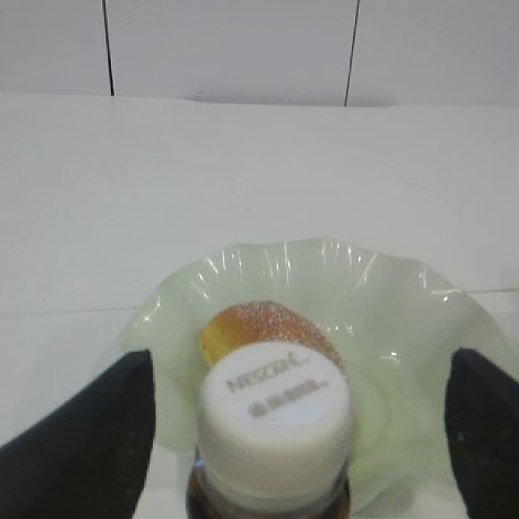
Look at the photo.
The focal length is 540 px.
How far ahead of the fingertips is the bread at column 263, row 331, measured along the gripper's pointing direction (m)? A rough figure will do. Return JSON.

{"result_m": 0.15}

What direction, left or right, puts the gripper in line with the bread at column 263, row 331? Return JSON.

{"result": "left"}

